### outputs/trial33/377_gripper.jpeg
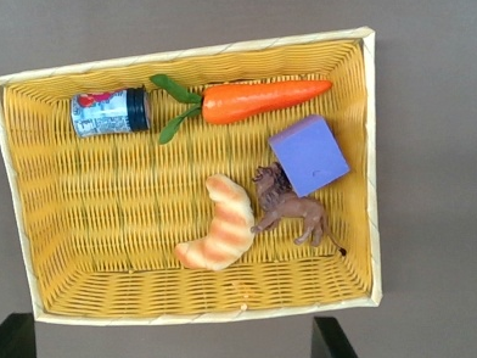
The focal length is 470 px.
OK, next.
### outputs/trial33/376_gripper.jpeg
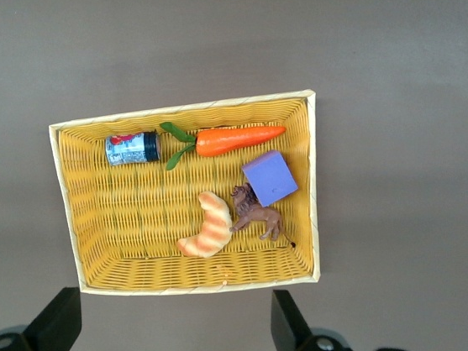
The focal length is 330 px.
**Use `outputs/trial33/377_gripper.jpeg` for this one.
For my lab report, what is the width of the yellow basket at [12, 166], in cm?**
38.3 cm

